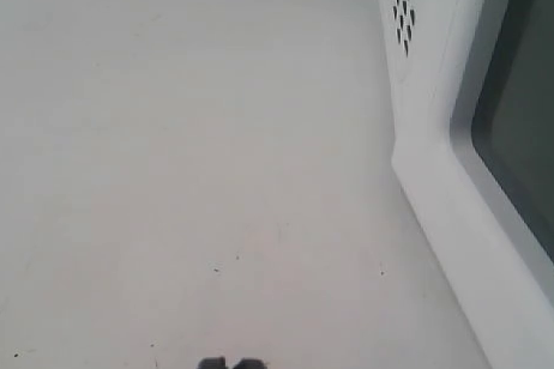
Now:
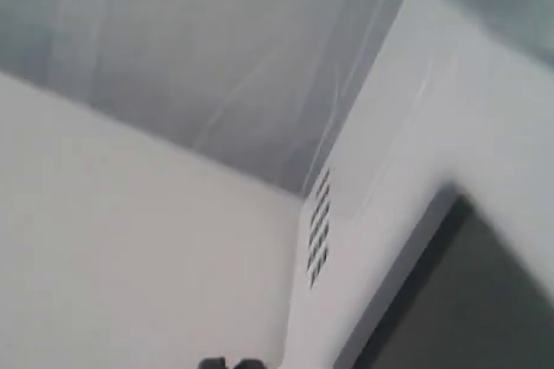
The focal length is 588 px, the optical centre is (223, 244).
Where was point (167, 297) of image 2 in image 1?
[253, 118]
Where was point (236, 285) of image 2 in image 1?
[325, 83]
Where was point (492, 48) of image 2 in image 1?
out of view
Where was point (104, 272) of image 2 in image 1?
[183, 114]
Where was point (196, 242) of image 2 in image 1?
[269, 54]
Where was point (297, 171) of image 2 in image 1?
out of view
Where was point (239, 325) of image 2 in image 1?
[338, 122]
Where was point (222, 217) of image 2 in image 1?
[290, 19]
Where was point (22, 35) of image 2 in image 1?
out of view
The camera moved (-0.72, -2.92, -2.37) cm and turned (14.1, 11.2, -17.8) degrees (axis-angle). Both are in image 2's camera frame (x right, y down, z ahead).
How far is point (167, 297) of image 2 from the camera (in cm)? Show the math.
Same point in image 1: (253, 118)
Lens distortion: small
With the camera's turn undone = (253, 118) rotated by (-14.1, -11.2, 17.8) degrees = (154, 260)
Disparity in y = 260 − 297 = -37 px
Pixels from centre = 260 − 244 = 16 px
Depth = (focal length × move down − pixels from centre × move ahead) / disparity = (588 × (-2.92) − 16 × (-2.37)) / (-37) = (-1716.96 − (-37.92)) / (-37) = -1679.04 / (-37) = 45.4 cm
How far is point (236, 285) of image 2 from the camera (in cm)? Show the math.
Same point in image 1: (325, 83)
Lens distortion: small
With the camera's turn undone = (325, 83) rotated by (-14.1, -11.2, 17.8) degrees = (229, 251)
Disparity in y = 251 − 285 = -34 px
Pixels from centre = 251 − 244 = 7 px
Depth = (focal length × move down − pixels from centre × move ahead) / disparity = (588 × (-2.92) − 7 × (-2.37)) / (-34) = (-1716.96 − (-16.59)) / (-34) = -1700.37 / (-34) = 50.0 cm
